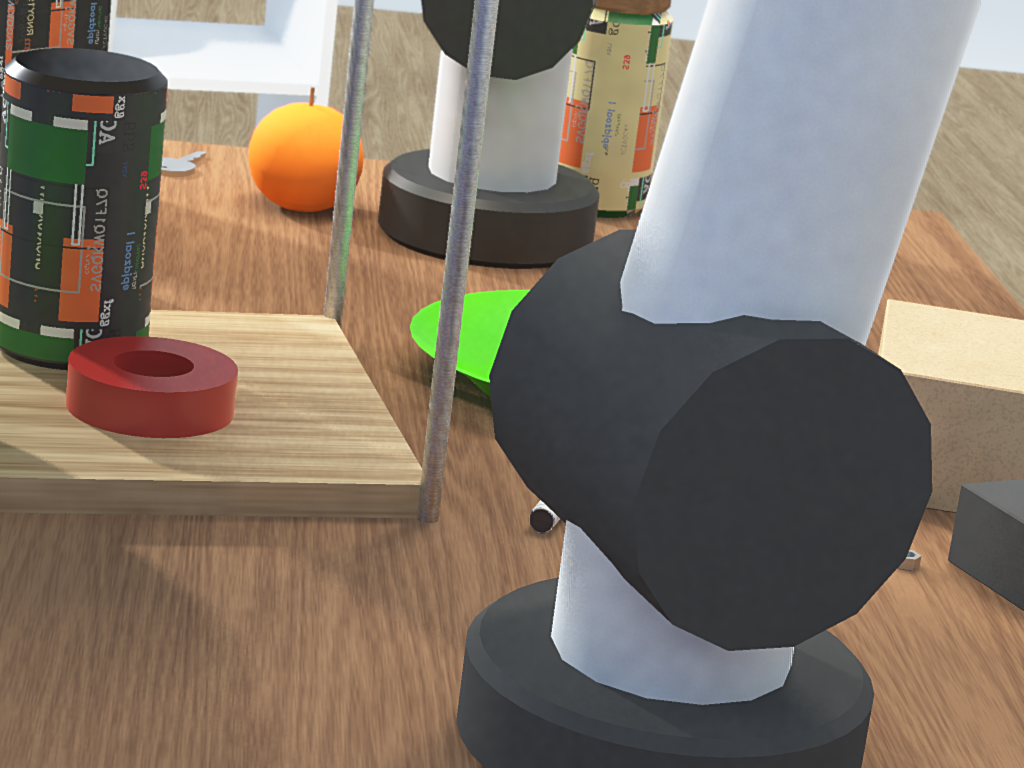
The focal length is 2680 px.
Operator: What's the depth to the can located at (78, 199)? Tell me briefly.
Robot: That's 1.07 m.
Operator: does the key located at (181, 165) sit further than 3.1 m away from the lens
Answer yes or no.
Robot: no
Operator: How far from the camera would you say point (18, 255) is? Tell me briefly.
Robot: Estimated at 1.09 m.
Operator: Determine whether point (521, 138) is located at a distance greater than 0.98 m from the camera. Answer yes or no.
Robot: yes
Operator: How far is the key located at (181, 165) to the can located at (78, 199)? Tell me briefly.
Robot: roughly 0.40 m
